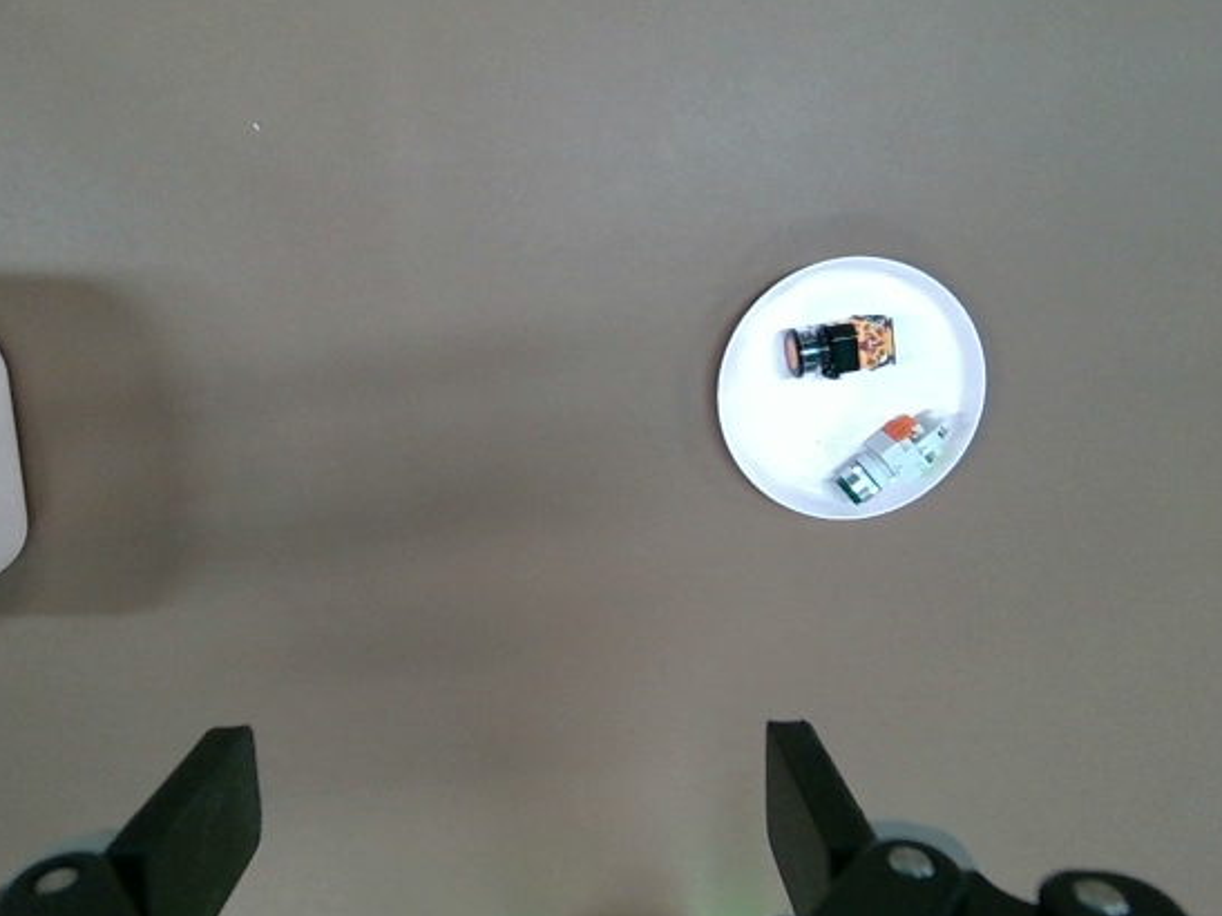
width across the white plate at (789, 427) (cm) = 19
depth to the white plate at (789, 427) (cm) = 61
